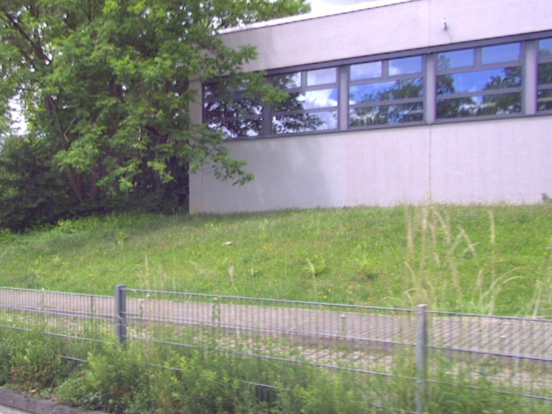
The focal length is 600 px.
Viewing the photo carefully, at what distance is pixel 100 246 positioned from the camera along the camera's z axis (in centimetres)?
1841

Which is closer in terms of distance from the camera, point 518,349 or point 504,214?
point 518,349

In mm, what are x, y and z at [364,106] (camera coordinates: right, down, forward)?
(3188, -3675, 24012)

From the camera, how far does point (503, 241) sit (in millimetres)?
13735

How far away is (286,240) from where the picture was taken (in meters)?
15.7

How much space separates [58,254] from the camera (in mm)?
18589

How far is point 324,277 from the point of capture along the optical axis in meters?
13.0

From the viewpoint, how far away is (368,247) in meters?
14.3

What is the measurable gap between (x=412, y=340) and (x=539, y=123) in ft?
54.3

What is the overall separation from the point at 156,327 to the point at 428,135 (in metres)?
16.1

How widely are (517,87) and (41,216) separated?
18.2 m

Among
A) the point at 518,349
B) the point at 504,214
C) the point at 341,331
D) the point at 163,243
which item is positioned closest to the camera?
the point at 518,349

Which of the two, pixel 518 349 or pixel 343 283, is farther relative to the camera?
pixel 343 283

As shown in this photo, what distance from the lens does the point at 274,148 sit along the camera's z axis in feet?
81.4

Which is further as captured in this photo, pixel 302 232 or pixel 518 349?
pixel 302 232

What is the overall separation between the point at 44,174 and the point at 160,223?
6.64m

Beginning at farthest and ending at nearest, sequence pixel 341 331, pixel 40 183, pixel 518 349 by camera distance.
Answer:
pixel 40 183 > pixel 341 331 > pixel 518 349

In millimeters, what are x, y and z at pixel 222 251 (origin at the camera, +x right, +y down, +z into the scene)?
(-1381, 1111, 15590)

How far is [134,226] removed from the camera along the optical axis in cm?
2243

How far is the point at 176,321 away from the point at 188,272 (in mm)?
5423

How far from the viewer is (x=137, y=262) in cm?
1627

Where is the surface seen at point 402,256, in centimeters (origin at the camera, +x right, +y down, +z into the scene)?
(259, 103, 1345)

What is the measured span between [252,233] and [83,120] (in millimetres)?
10942
